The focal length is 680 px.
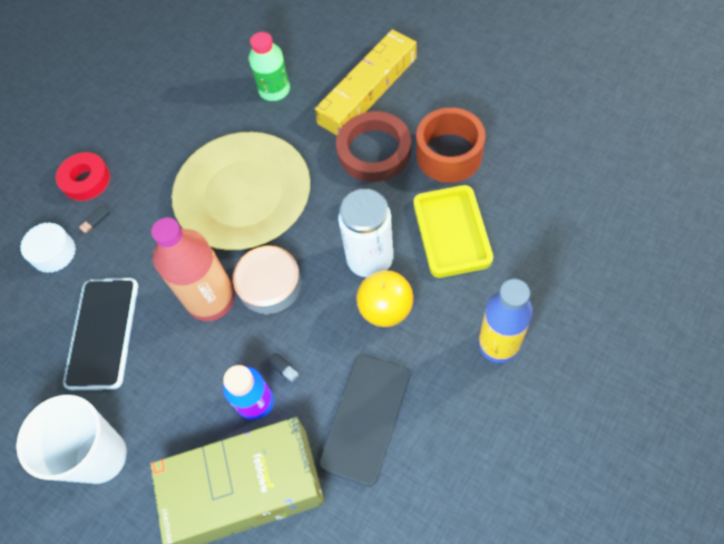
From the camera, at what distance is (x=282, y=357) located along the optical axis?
2.792ft

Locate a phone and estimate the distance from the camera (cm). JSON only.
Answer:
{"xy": [364, 420], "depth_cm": 81.0}

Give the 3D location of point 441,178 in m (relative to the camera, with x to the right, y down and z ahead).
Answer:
(0.112, -0.131, 0.955)

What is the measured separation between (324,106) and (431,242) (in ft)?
0.859

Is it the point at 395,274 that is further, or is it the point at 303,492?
the point at 395,274

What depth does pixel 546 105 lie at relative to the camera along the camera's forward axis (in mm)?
1008

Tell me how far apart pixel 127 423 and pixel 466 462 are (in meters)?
0.414

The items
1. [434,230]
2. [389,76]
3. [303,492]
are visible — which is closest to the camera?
[303,492]

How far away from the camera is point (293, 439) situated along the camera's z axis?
744 mm

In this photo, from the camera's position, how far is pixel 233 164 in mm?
995

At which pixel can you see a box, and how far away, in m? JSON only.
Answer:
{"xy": [235, 485], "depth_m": 0.726}

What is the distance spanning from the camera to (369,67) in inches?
40.11

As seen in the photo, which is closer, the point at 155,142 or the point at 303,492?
the point at 303,492

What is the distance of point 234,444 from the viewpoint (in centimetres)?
74.6

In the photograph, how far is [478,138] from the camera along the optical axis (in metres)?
0.931

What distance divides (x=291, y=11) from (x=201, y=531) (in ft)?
2.698

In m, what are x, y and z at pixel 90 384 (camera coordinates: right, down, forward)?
(-0.341, 0.141, 0.855)

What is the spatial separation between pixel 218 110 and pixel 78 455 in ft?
1.755

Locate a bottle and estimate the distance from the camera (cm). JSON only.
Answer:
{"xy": [192, 270], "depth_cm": 77.6}

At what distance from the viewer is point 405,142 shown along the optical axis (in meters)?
0.967
